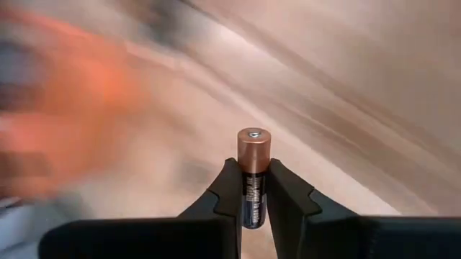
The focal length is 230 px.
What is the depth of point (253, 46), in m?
0.204
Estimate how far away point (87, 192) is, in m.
0.374
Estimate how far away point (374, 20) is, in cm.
15.8
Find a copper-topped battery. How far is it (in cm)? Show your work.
Pixel: (253, 147)
Edges: (254, 127), (254, 173)
Apparent size = 173 - 127 = 46 px
Physical size ≈ 1.9 cm
Distance = focal length × physical size / apparent size = 230 × 1.9 / 46 = 9.5 cm
